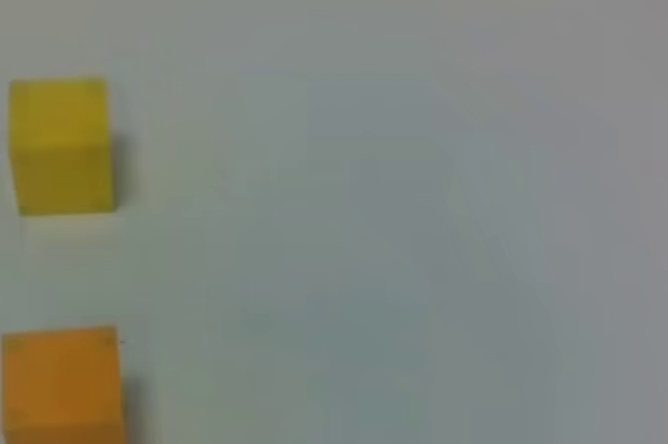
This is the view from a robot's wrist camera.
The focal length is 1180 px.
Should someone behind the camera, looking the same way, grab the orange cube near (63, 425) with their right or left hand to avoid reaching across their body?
left
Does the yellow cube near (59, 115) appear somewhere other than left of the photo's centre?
no
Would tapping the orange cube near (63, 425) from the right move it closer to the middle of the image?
no
